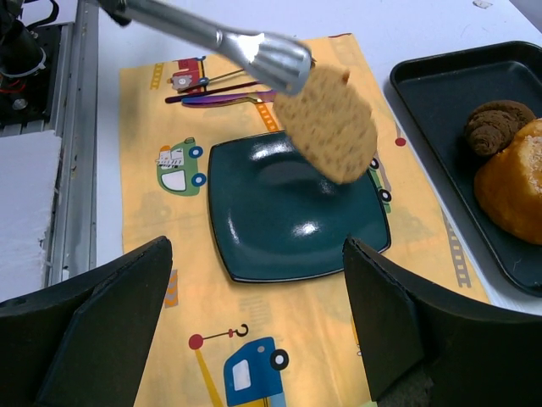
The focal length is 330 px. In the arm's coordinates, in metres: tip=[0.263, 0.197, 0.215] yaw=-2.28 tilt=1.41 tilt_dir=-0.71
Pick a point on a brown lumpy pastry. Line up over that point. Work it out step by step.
Brown lumpy pastry: at (494, 123)
Going straight down, the gripper lands at: (261, 327)
Error right in the image ~ 0.257 m
Error up in the image ~ 0.207 m
Image right, in the arm's axes = (cos(yaw), sin(yaw)) = (cos(-2.28), sin(-2.28)) = (-0.651, -0.759)
Image up, in the arm's axes = (-sin(yaw), cos(yaw)) = (0.759, -0.651)
Move = error right * image right + error up * image up = 0.257 * (-0.651, -0.759) + 0.207 * (0.759, -0.651) = (-0.010, -0.330) m
Target = tip + move = (0.263, 0.197) + (-0.010, -0.330) = (0.253, -0.133) m
Distance to move = sqrt((-0.010)**2 + (-0.330)**2) = 0.330 m
Lined up already (within 0.02 m)? 0.330 >= 0.02, so no
